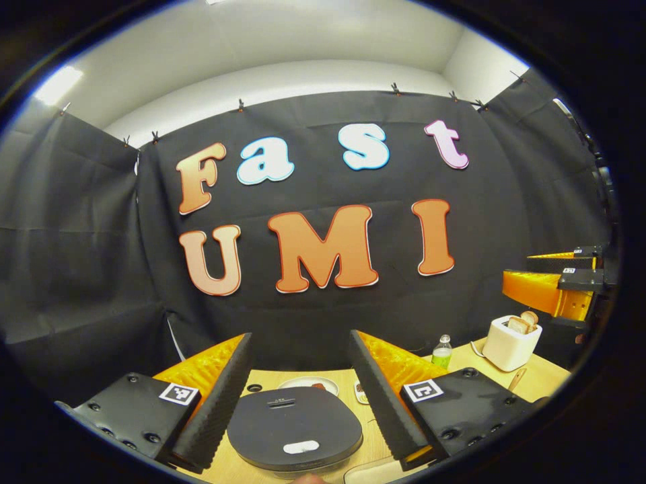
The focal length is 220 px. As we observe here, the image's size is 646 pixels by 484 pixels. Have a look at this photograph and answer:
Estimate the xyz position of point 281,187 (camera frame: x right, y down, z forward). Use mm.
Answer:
(-142, -218, 726)

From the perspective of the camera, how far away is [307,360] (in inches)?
27.81

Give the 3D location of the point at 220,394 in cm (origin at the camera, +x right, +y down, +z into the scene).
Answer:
(-4.1, 7.5, 6.2)

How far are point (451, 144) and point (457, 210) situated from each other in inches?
12.75

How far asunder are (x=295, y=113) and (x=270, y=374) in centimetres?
120.1

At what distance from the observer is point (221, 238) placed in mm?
734

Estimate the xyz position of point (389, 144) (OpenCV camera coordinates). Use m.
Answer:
(0.264, -0.416, 0.710)

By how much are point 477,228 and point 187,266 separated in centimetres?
117.4

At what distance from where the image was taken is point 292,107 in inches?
29.82

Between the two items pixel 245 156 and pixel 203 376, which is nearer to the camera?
pixel 203 376

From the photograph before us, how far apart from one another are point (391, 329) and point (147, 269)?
107.8cm

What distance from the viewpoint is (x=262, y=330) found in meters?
0.721

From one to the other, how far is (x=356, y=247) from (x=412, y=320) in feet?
1.197

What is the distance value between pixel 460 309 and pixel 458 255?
0.222 metres

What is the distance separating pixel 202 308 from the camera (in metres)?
0.767

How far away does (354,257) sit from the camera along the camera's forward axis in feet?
2.243

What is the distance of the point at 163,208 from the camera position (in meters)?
0.782

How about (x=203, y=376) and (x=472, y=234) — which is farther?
(x=472, y=234)

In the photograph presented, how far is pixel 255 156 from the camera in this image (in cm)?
74.7

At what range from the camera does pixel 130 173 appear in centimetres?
70.9

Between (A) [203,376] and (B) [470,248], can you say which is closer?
(A) [203,376]
